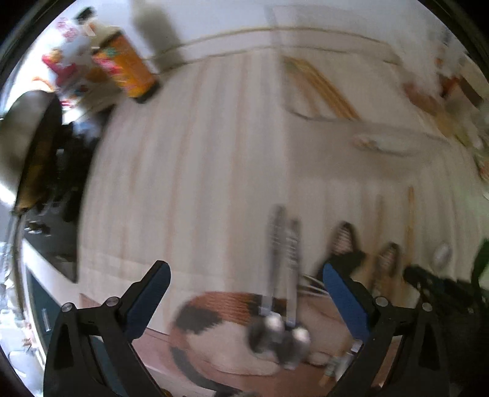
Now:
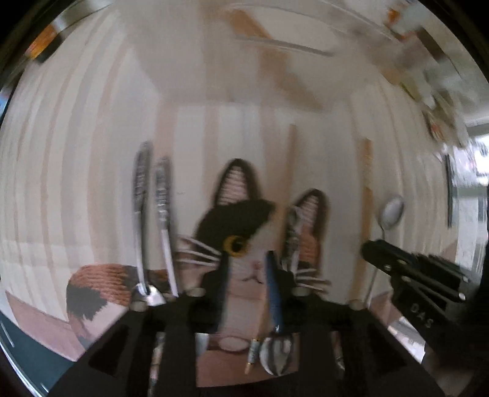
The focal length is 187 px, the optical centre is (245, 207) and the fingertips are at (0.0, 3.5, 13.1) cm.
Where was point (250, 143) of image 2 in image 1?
[353, 210]
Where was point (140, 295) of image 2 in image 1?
[259, 317]
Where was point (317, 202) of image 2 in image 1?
[394, 252]
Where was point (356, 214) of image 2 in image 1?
[418, 260]
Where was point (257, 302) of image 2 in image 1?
[344, 324]
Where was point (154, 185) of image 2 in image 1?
[286, 236]
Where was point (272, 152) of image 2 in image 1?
[366, 217]
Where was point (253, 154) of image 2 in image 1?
[355, 218]
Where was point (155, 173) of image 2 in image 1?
[287, 228]
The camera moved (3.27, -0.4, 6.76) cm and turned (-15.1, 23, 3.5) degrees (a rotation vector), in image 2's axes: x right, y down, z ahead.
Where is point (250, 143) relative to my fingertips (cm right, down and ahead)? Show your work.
Same point in image 1: (353, 210)
Lens distortion: too large to triangulate
Estimated depth ~ 13.5 cm
Right of the camera ~ 0.4 cm
Down from the camera ~ -4.8 cm
Offset = (right, down, depth) - fingertips = (0.4, -4.8, 13.5) - (0.0, 3.5, 13.1) = (0.4, -8.3, 0.4) cm
Would the fingertips close on that exact spot? no
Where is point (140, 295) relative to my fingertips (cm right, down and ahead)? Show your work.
Same point in image 1: (259, 317)
Lens distortion: too large to triangulate
Estimated depth ~ 12.8 cm
Right of the camera ~ -9.0 cm
Down from the camera ~ 7.5 cm
Offset = (right, down, depth) - fingertips = (-9.0, 7.5, 12.8) - (0.0, 3.5, 13.1) = (-9.0, 4.0, -0.3) cm
Would the fingertips close on that exact spot? no
